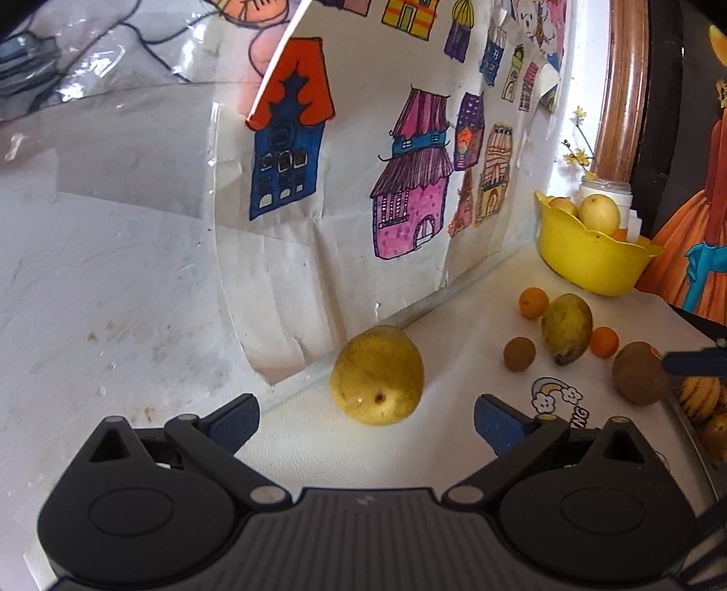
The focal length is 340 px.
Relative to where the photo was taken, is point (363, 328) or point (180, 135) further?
point (363, 328)

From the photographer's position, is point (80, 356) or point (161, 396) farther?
point (161, 396)

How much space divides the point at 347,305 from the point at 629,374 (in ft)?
0.80

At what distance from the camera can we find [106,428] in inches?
2.98

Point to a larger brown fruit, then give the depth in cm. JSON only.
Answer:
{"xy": [639, 373], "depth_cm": 21.4}

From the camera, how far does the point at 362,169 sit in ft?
0.54

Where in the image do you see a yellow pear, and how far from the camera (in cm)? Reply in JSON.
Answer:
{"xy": [376, 374], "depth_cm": 17.1}

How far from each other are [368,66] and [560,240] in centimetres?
37.0

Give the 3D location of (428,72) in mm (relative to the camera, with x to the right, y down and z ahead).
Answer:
(36, -142, 158)

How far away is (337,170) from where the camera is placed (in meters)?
0.15

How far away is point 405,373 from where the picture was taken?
174mm

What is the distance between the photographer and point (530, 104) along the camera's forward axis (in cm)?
29.1

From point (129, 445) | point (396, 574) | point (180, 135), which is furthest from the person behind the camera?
point (180, 135)

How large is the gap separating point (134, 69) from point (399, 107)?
135mm

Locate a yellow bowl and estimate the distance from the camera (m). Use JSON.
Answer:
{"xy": [590, 258], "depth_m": 0.361}

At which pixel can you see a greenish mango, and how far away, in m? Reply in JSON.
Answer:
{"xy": [566, 328], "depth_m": 0.256}

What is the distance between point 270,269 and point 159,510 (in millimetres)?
118

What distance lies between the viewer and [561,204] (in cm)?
39.8

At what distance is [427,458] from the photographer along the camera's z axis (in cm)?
18.0

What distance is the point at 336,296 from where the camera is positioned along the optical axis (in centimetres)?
18.3

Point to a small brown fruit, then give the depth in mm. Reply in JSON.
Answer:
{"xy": [520, 354], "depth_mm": 249}

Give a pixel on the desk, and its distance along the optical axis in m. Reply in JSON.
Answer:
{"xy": [454, 345], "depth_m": 0.274}

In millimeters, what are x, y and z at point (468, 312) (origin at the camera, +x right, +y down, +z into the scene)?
(99, -3, 318)
